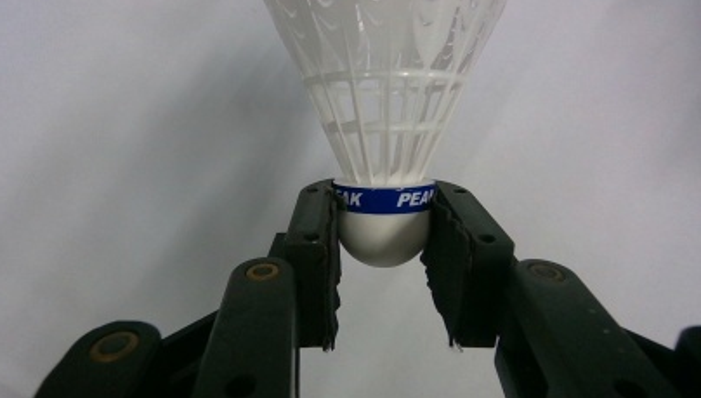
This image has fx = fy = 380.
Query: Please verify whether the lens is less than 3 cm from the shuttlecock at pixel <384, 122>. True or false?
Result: false
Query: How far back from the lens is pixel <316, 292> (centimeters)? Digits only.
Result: 7.3
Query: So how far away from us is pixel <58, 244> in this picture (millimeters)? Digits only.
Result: 160
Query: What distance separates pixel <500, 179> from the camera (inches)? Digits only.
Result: 7.4
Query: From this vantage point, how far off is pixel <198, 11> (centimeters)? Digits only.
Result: 16.8
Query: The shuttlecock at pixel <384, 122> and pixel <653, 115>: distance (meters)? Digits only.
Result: 0.199
